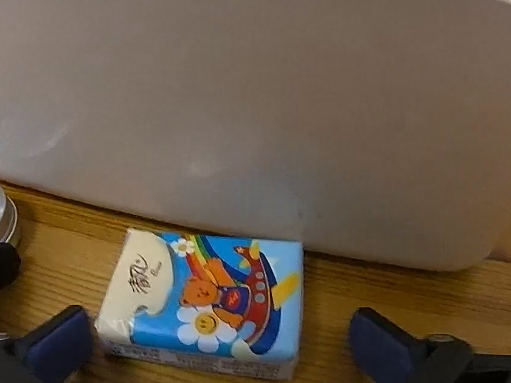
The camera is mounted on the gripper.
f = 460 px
### For a two-finger grasp, how wide is the blue-patterned soap box?
My estimate is 2.5 inches.

### Which one's nearer, the blue-patterned soap box or the beige bin?
The beige bin is in front.

